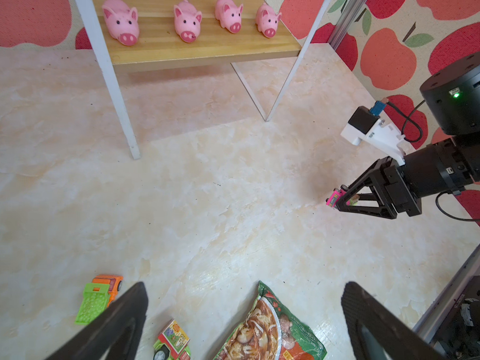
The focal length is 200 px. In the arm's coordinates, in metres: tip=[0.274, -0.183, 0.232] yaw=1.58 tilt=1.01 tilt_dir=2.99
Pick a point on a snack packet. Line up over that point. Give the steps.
Snack packet: pixel (271, 336)
Where the gripper would land: (204, 298)
Offset right in the picture ≈ 0.092 m
Offset up in the picture ≈ -0.042 m
Picture right, in the arm's axes = (cos(yaw), sin(yaw)) = (cos(1.58), sin(1.58)) = (-0.009, 1.000)
Picture up, in the arm's axes = (-sin(yaw), cos(yaw)) = (-1.000, -0.009)
Move = offset right · picture right + offset up · picture up = 0.092 · (-0.009, 1.000) + (-0.042) · (-1.000, -0.009) = (0.041, 0.092) m
New position = tip + move = (0.274, -0.183) + (0.041, 0.092) = (0.315, -0.091) m
Length of the move = √(0.041² + 0.092²) = 0.101 m
Lined up before moving (within 0.02 m)? 0.101 ≥ 0.02, so no
